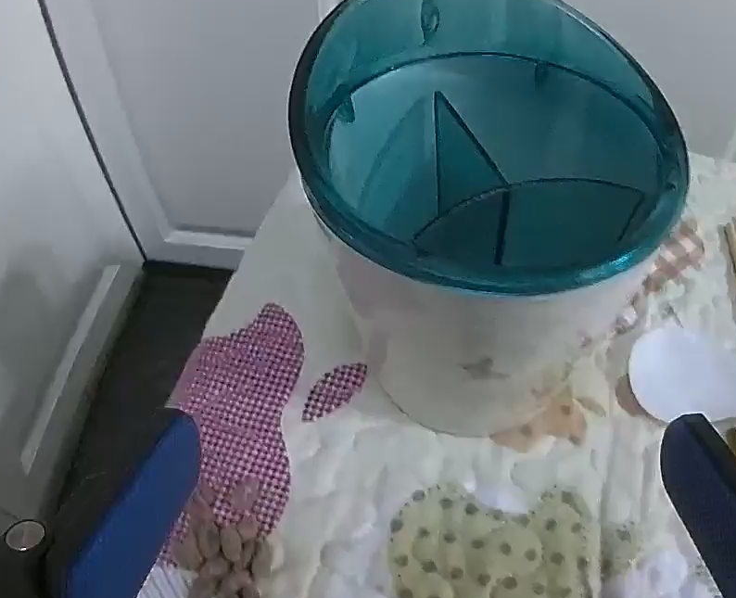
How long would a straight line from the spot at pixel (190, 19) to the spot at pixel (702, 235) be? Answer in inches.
20.7 in

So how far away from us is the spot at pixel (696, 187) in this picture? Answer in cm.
30.7 cm

